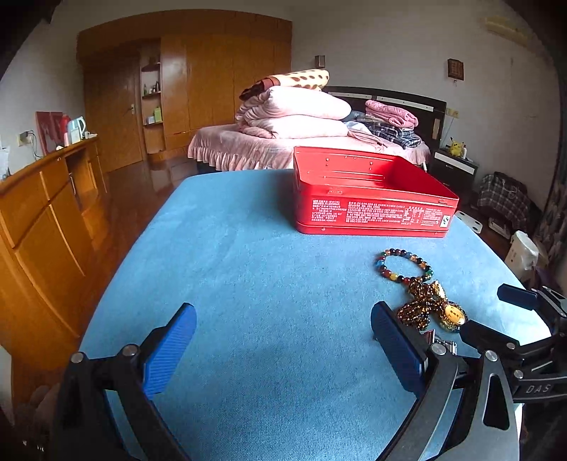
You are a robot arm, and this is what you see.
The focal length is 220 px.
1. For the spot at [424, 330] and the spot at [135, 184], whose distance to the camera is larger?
Between the spot at [424, 330] and the spot at [135, 184], the more distant from the lens is the spot at [135, 184].
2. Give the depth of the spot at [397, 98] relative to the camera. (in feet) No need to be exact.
From the look of it, the spot at [397, 98] is 6ft from the camera.
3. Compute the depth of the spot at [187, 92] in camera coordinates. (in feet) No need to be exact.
The spot at [187, 92] lies at roughly 8ft from the camera.
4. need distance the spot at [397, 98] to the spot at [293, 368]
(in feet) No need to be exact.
A string stretched from the spot at [397, 98] to the spot at [293, 368] would measure 10ft.
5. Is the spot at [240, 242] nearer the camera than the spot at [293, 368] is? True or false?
false
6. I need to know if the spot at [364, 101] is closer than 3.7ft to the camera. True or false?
false
